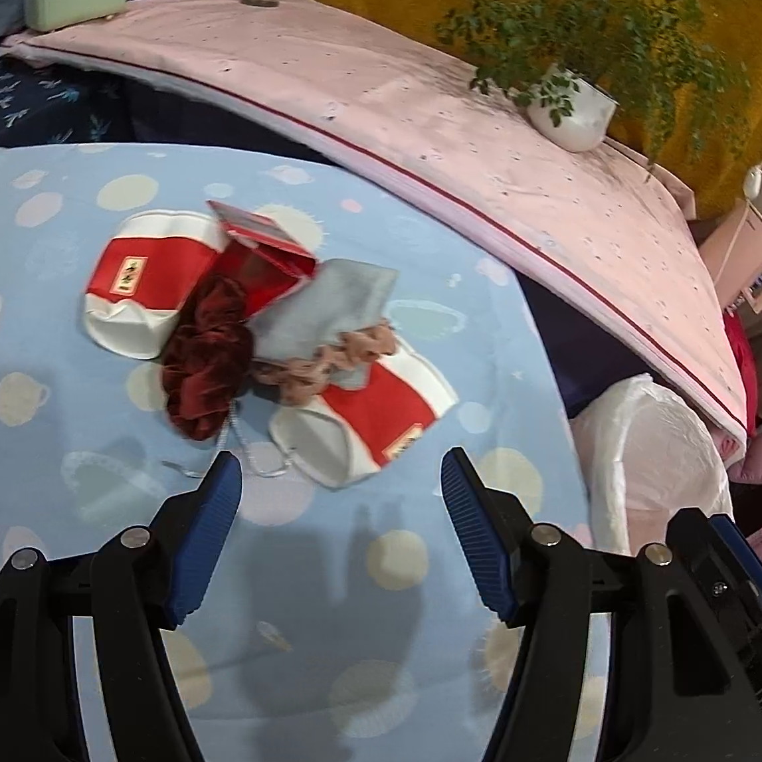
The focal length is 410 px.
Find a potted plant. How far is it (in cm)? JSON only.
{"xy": [571, 44], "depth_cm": 48.7}
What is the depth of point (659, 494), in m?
0.349
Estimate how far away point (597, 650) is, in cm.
17.5
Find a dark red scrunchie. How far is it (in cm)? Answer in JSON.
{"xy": [206, 356], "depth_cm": 17.7}
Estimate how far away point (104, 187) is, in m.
0.287
